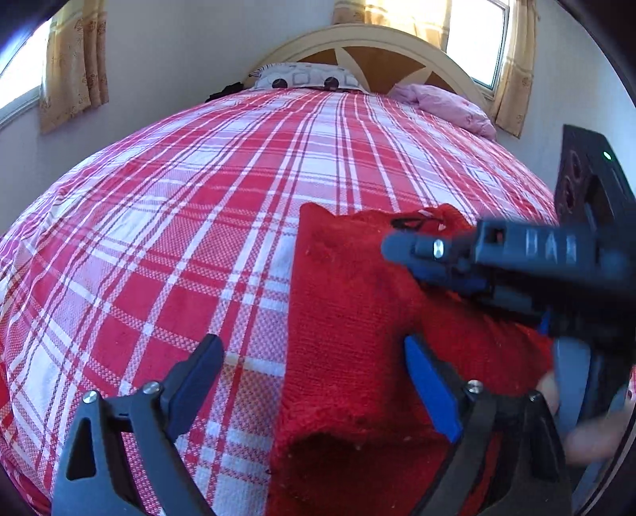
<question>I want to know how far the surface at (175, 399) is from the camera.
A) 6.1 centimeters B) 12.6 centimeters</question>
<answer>A)</answer>
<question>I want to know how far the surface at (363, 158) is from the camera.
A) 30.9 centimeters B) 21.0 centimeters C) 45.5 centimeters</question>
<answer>A)</answer>
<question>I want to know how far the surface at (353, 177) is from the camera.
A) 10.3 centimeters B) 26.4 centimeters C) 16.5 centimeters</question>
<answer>B)</answer>
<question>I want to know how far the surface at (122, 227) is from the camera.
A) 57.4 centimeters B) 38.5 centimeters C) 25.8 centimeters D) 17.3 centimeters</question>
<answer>D)</answer>
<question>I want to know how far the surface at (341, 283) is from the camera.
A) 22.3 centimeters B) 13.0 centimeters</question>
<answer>B)</answer>
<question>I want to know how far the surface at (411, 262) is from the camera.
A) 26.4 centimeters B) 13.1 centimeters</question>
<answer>B)</answer>
